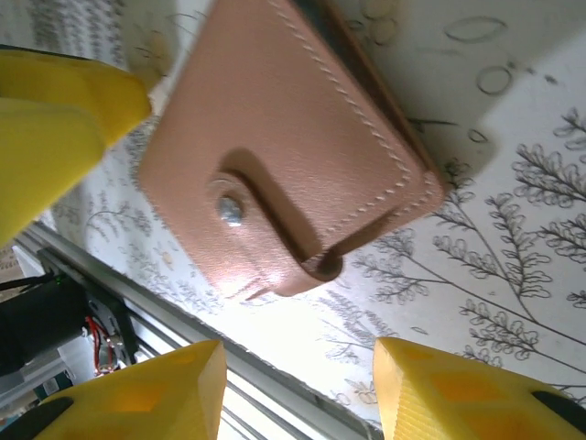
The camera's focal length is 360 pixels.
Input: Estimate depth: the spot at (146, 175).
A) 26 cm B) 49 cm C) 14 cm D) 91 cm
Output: C
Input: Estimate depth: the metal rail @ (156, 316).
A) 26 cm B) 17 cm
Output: A
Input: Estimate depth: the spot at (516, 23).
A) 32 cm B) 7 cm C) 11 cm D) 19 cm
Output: B
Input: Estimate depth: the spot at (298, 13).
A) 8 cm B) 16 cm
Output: A
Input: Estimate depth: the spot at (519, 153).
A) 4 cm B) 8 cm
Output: B
